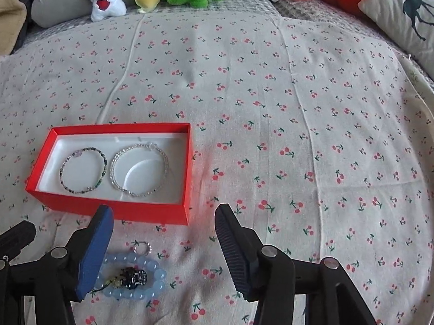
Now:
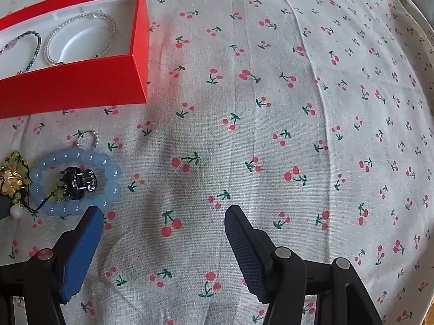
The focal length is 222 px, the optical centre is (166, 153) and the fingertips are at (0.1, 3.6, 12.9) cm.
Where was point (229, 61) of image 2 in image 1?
[252, 193]
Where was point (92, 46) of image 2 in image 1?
[150, 179]
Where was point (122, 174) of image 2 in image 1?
[166, 276]
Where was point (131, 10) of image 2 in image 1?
[182, 151]
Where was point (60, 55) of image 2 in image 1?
[124, 182]
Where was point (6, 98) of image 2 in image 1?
[75, 204]
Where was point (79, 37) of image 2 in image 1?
[138, 167]
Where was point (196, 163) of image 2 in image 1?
[219, 274]
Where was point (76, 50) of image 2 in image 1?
[137, 180]
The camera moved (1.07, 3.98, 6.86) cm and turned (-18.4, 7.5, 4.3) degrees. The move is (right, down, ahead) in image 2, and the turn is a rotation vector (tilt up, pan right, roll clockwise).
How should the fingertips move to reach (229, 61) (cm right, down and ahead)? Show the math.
In image 1: (252, 193)
Lens distortion: too large to triangulate
Estimated depth ≈ 16.9 cm
Right of the camera ≈ 5.3 cm
Down from the camera ≈ -7.6 cm
Offset = (right, down, depth) - fingertips = (5.3, -7.6, 16.9) - (0.1, 3.6, 12.9) = (5.2, -11.2, 4.0) cm
If I closed now, would that point be between the fingertips? no
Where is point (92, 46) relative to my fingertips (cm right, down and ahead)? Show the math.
In image 1: (150, 179)
Lens distortion: too large to triangulate
Estimated depth ≈ 15.1 cm
Right of the camera ≈ -5.7 cm
Down from the camera ≈ -8.3 cm
Offset = (right, down, depth) - fingertips = (-5.7, -8.3, 15.1) - (0.1, 3.6, 12.9) = (-5.8, -11.9, 2.2) cm
If I closed now, would that point be between the fingertips? no
